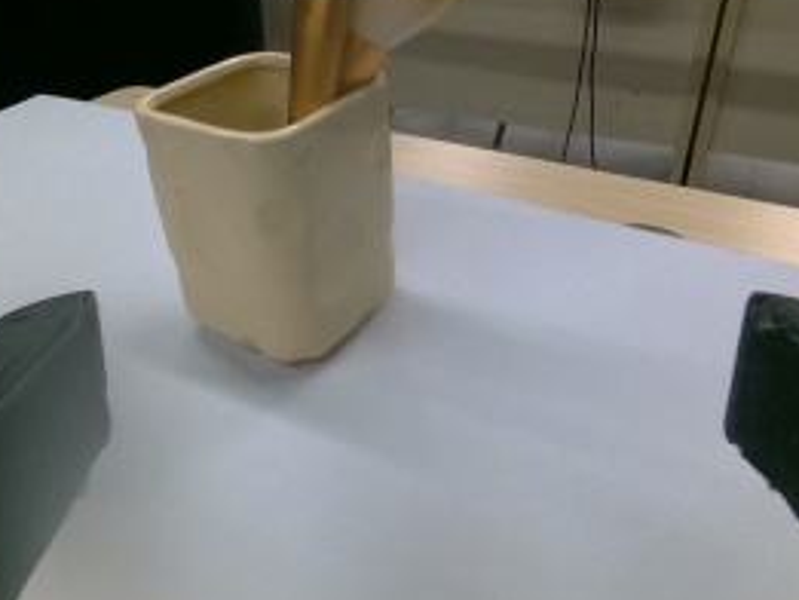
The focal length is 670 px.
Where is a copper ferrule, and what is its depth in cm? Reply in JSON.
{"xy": [319, 22], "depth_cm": 23.4}
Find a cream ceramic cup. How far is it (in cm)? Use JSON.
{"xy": [273, 188], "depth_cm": 23.2}
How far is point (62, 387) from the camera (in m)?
0.08
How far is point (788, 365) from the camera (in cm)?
7.9
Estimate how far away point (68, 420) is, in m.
0.08
